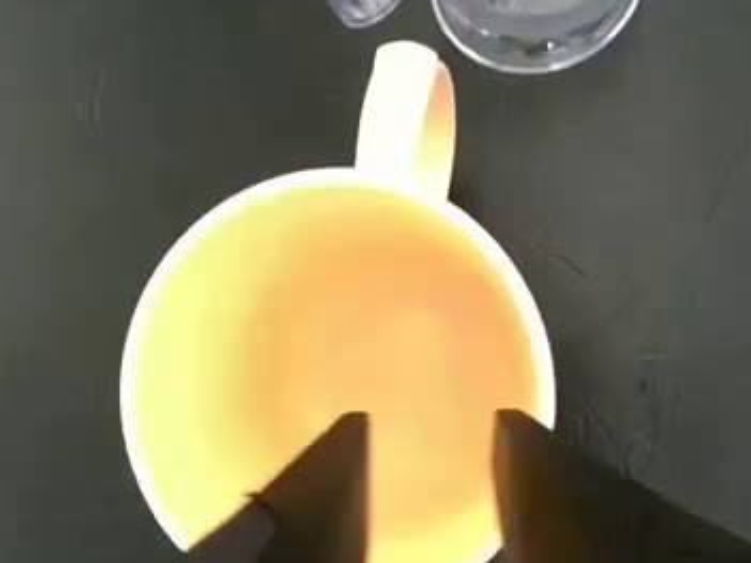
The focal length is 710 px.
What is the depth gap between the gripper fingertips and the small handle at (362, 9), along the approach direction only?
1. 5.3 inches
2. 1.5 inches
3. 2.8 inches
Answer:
1
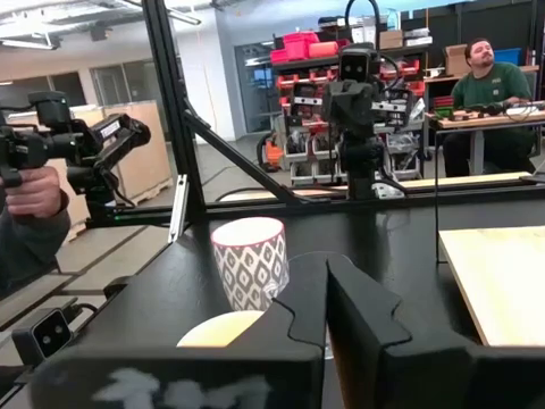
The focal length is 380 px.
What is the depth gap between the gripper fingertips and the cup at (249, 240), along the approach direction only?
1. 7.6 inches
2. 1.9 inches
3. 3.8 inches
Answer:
1
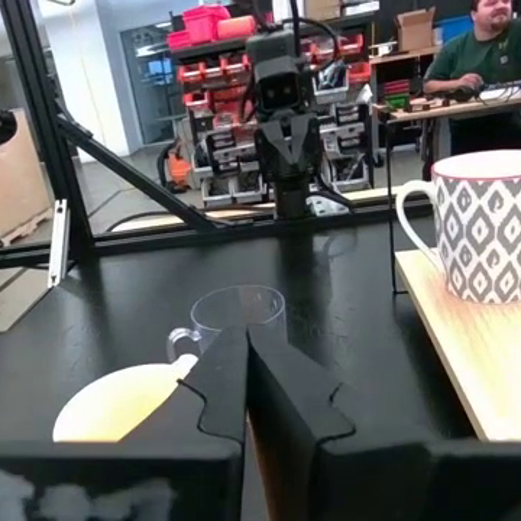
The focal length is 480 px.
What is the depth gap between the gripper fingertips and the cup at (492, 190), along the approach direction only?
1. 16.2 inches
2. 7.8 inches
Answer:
2
